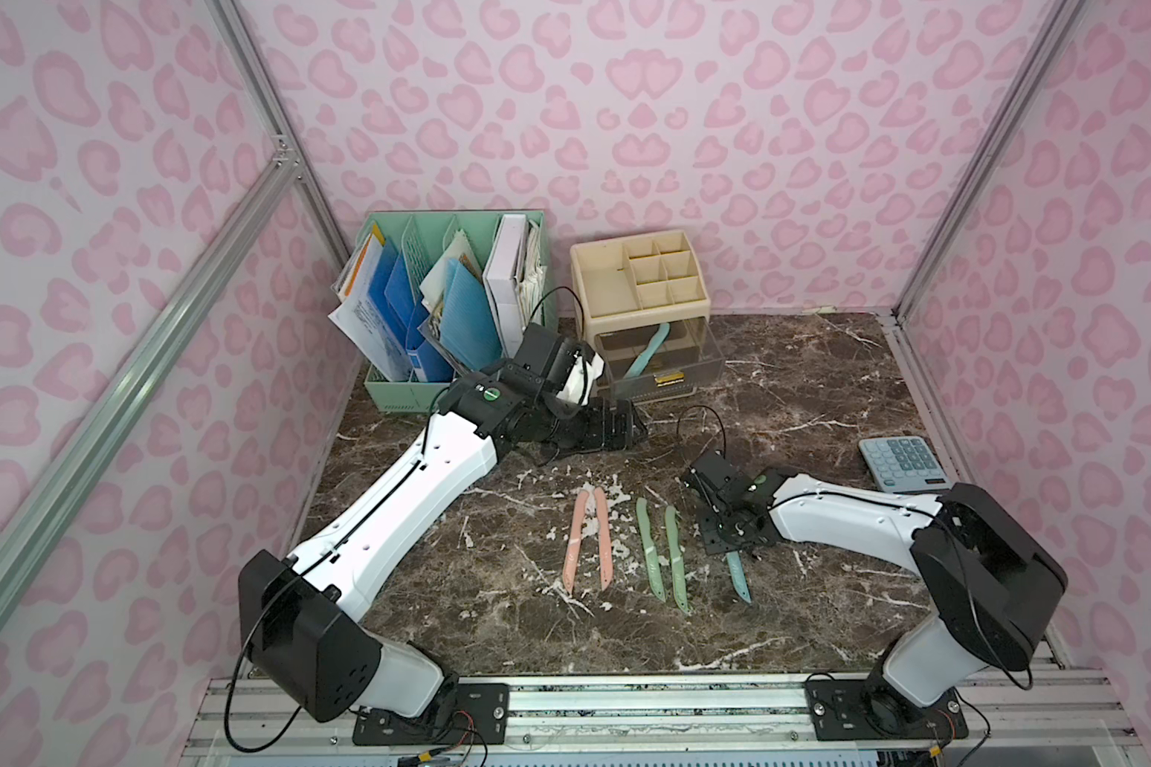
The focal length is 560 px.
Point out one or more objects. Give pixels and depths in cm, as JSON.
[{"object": "blue folders in organizer", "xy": [398, 313], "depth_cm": 99.7}]
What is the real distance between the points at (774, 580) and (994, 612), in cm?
45.0
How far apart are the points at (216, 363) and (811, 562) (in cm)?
95.0
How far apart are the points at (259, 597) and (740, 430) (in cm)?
81.1
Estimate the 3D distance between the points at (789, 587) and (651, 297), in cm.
50.7
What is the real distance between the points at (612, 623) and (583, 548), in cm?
12.3
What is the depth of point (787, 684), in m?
0.78
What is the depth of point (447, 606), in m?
0.85
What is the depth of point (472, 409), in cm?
52.7
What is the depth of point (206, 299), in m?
0.74
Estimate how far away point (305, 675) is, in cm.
41.1
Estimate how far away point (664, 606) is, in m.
0.84
